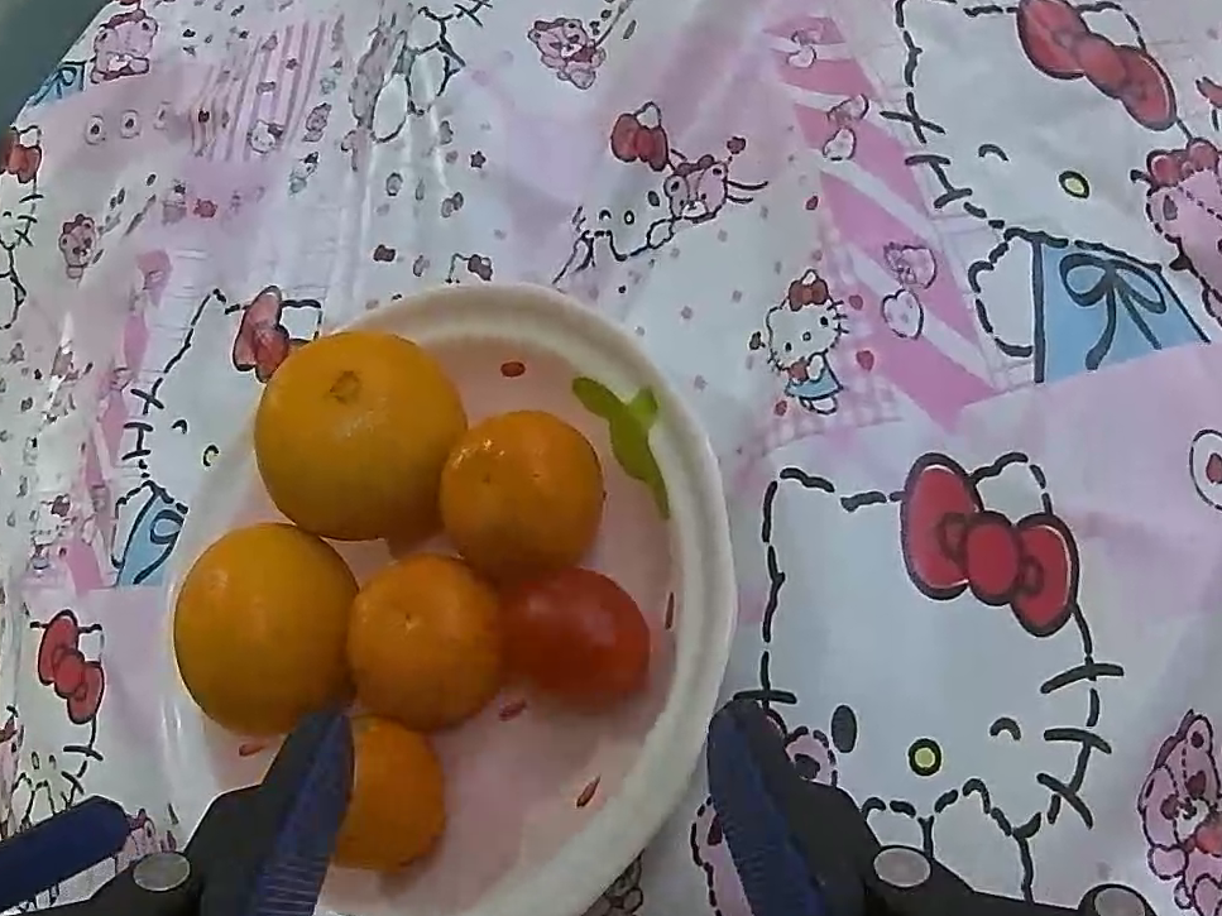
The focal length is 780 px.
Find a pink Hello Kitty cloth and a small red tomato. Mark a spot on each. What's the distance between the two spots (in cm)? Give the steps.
Pink Hello Kitty cloth: at (1048, 100), depth ≈ 16.0 cm
Small red tomato: at (576, 637), depth ≈ 17.5 cm
Gap in the image plane ≈ 19.9 cm
Depth gap = 17.5 − 16.0 = 1.5 cm
Distance = √(gap in the image plane² + depth gap²) = √(19.9² + 1.5²) = 20.0 cm
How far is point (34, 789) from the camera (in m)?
0.27
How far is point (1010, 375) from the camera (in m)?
0.15
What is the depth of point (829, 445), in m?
0.17
